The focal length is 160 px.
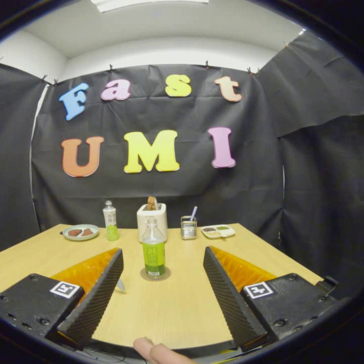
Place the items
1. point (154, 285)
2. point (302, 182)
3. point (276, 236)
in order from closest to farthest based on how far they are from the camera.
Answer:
point (154, 285) → point (302, 182) → point (276, 236)

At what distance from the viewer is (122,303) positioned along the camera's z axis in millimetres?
260

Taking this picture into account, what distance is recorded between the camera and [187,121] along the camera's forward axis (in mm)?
1014

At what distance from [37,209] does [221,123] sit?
4.944 ft

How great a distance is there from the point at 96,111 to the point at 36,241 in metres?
1.020

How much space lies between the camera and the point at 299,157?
0.832 metres

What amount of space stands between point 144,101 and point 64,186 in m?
0.861

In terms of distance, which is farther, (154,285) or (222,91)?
(222,91)

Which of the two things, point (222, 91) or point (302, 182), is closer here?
point (302, 182)

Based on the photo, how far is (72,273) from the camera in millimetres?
78

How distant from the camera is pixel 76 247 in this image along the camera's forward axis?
1.764 feet

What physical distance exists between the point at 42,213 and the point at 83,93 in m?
1.104

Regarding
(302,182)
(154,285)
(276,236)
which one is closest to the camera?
(154,285)

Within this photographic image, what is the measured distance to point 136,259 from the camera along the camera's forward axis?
50.6cm

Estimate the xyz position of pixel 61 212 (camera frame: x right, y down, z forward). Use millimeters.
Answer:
(-830, 237, 878)

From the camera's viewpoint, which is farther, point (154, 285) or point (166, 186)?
point (166, 186)

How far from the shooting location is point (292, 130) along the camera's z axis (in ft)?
2.741

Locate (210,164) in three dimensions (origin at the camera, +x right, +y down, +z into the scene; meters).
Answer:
(0.176, -0.121, 1.002)

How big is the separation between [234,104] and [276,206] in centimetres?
88.3

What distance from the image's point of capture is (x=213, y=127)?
1.020 m

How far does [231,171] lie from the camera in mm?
1019

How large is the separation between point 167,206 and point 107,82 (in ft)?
3.838

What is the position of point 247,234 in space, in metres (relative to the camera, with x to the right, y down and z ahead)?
(0.335, 0.294, 0.728)
